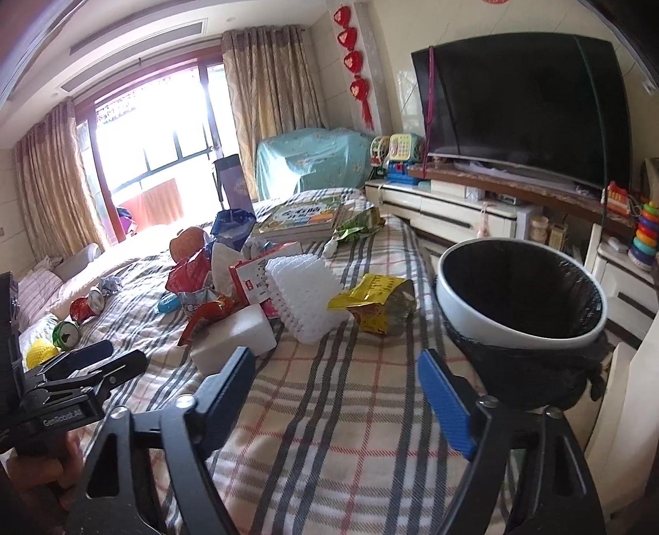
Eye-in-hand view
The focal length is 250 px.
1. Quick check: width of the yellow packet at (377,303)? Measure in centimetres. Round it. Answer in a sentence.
To fit around the yellow packet at (377,303), the fingers should spread 7 centimeters.
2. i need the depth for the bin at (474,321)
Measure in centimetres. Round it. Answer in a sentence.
The distance from the camera to the bin at (474,321) comes out to 17 centimeters.
